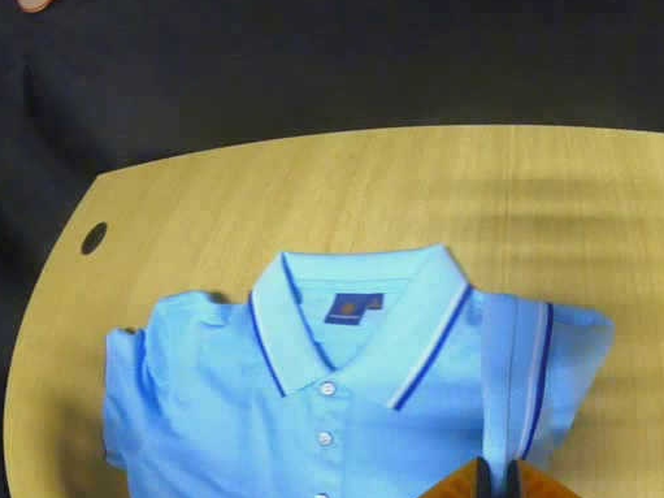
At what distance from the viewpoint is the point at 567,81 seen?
30.2 centimetres

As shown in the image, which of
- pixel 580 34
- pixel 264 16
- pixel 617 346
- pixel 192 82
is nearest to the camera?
pixel 617 346

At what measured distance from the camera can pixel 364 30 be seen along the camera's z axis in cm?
32.3

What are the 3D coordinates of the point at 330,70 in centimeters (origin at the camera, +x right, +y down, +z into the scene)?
(-1.6, -19.4, 37.8)

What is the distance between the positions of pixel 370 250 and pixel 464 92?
19.2 cm

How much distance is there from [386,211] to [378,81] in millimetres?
149

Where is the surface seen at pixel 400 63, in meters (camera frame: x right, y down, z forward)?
(0.048, -0.194, 0.348)

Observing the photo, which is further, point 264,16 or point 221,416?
point 264,16

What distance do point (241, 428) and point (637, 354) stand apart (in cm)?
27.9

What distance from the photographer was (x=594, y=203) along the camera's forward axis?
0.283 m

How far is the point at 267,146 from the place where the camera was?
50.2 centimetres

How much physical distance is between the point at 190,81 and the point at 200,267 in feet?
0.744

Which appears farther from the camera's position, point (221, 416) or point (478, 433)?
point (221, 416)

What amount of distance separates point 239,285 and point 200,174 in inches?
8.99

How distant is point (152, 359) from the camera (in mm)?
347

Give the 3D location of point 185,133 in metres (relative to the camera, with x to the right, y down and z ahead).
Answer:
(-0.202, -0.165, 0.501)

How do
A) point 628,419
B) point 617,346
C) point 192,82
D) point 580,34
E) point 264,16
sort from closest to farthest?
point 628,419, point 617,346, point 580,34, point 264,16, point 192,82

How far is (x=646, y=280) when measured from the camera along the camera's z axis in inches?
8.86

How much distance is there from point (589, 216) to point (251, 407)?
0.305 m

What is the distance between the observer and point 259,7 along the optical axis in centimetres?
31.8

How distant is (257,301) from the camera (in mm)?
336

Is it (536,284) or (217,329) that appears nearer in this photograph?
(536,284)

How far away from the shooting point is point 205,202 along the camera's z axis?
1.558 feet
